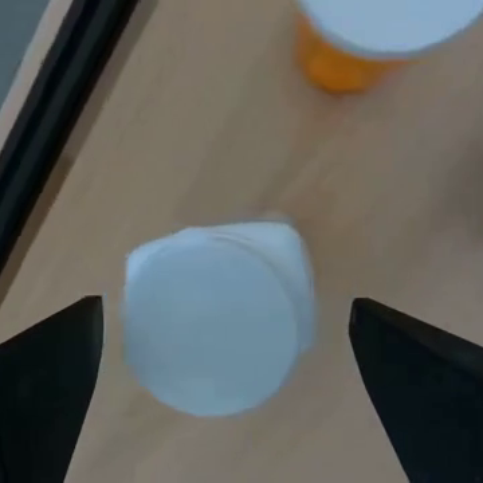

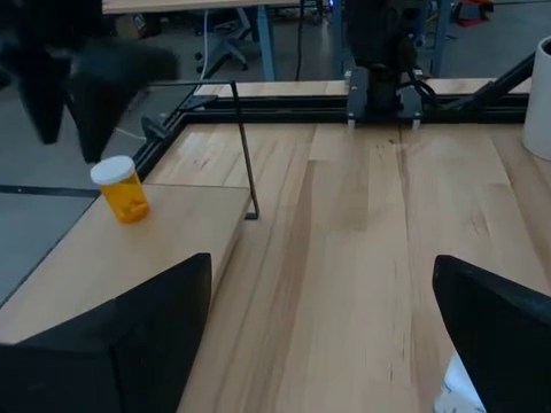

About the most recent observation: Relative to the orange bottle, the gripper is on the right.
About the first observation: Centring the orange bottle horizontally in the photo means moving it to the left.
